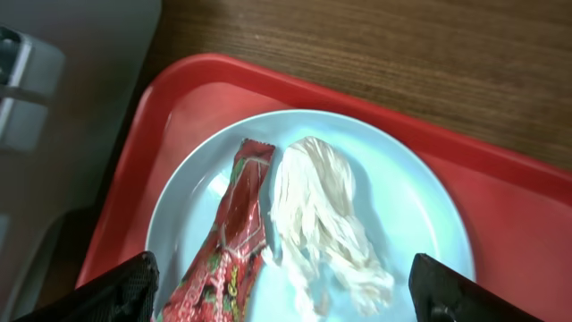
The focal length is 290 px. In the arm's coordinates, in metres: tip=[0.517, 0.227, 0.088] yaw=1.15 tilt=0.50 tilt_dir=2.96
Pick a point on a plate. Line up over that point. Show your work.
Plate: at (406, 210)
Spot straight below the gripper: (299, 229)
Offset right in the picture ≈ 0.060 m
Offset up in the picture ≈ 0.010 m
Picture right, in the arm's axes = (cos(yaw), sin(yaw)) = (cos(1.15), sin(1.15)) = (0.408, 0.913)
Picture up, in the arm's axes = (-sin(yaw), cos(yaw)) = (-0.913, 0.408)
Move = offset right × picture right + offset up × picture up = 0.060 × (0.408, 0.913) + 0.010 × (-0.913, 0.408) = (0.015, 0.059) m
New position = tip + move = (0.517, 0.227) + (0.015, 0.059) = (0.532, 0.286) m
Length of the move = √(0.015² + 0.059²) = 0.061 m
Lined up before the move (within 0.02 m)? 0.061 ≥ 0.02, so no
